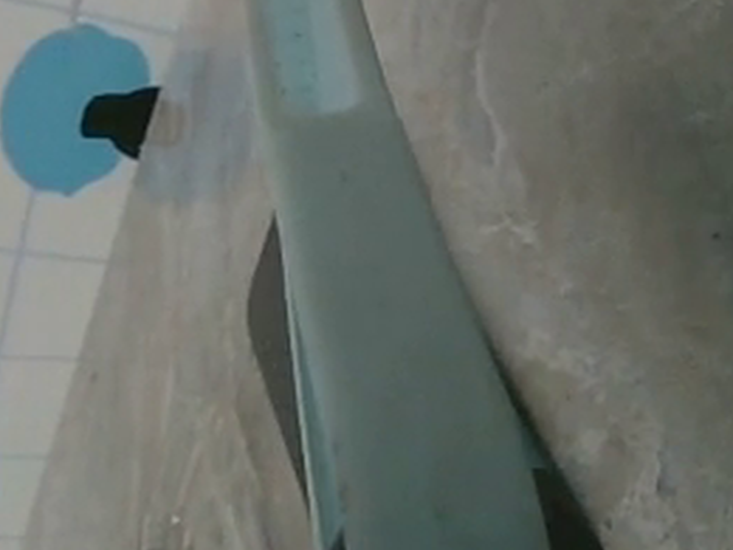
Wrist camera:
How far off is the phone case at <348, 215> from whoever took this picture? Roughly is fine. Don't use digits.
Eighty-four millimetres.
How far off is the spot at pixel <308, 60> from whoever took this picture? Roughly is fine. Don't use digits.
Ninety-six millimetres.
How far off is the spot at pixel <7, 509> from whoever took this picture? Roughly is fine. Don't use digits.
Six hundred sixty millimetres.
How far off is the spot at pixel <520, 235> from whoever took this picture? Roughly is fine. Don't use digits.
Two hundred two millimetres.
